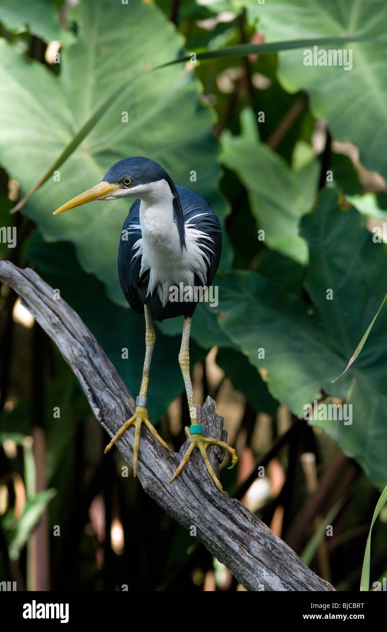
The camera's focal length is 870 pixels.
farther of the point at [382, 384] and the pied heron at [160, 268]: the point at [382, 384]
farther from viewpoint the point at [370, 411] vs the thin green blade of grass at [187, 57]: the point at [370, 411]
range to the point at [159, 483]: 3.4 feet
real distance the thin green blade of grass at [187, 57] to the pied heron at [160, 268]: 0.8 feet
